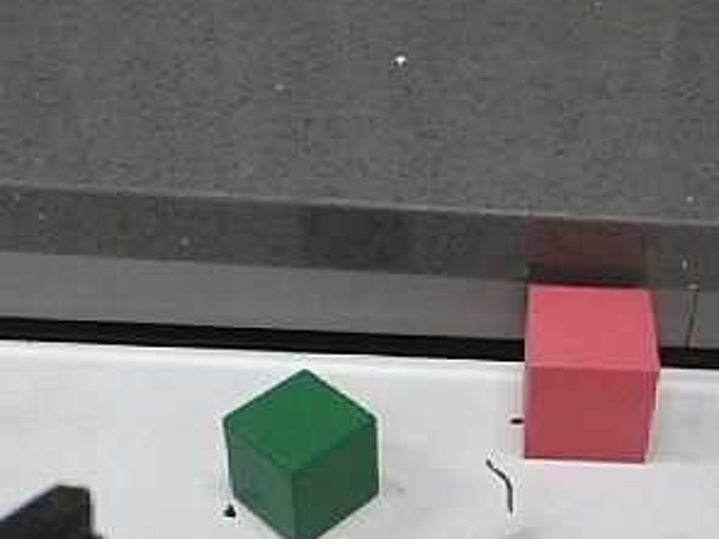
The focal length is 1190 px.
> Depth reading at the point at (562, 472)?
The point at (562, 472) sits about 55.4 cm away.
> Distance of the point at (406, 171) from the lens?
The point at (406, 171) sits about 59.5 cm away.
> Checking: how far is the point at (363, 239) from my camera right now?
About 58.5 cm.
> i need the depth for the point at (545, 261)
Somewhere near 57.8 cm.
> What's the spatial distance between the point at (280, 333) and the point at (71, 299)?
Roughly 10.7 cm in a straight line.
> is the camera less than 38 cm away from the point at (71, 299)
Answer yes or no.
No
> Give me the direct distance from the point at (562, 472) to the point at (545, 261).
About 10.3 cm, straight-line.
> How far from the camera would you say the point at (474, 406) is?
It's 59.3 cm away.
